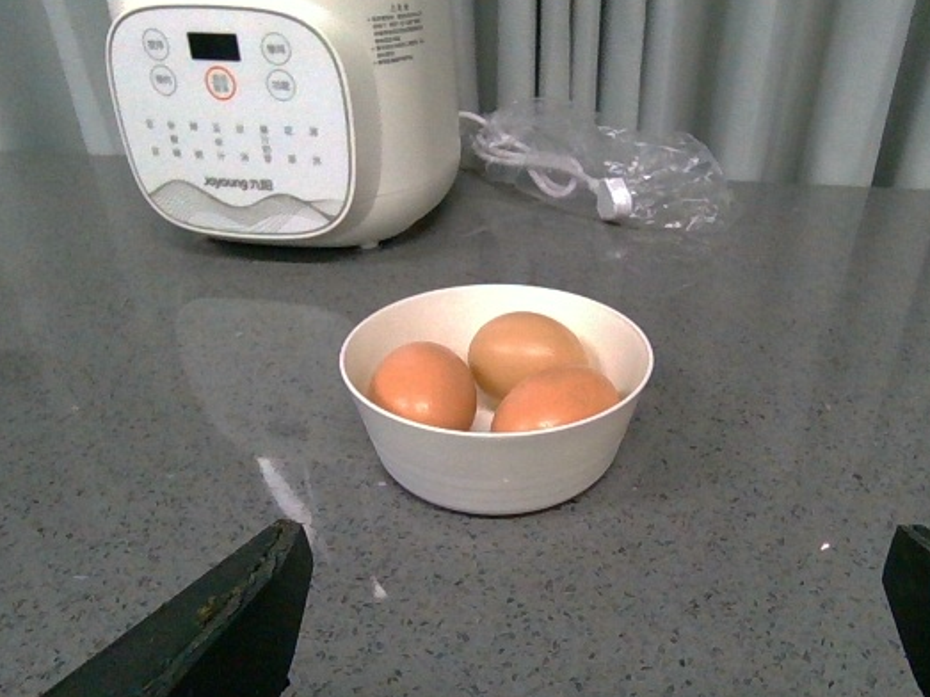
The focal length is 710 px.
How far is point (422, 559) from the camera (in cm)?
24.1
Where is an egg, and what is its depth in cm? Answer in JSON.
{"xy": [422, 383], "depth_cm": 26.3}
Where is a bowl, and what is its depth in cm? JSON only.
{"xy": [481, 472], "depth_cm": 23.7}
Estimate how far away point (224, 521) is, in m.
0.255
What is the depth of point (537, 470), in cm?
23.8
